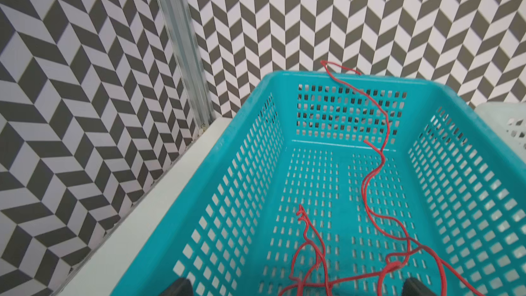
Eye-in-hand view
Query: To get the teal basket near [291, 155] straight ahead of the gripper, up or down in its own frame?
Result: Down
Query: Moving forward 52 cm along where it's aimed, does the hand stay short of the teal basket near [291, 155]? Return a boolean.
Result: False
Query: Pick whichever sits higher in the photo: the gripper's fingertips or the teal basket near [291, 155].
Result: The teal basket near [291, 155]
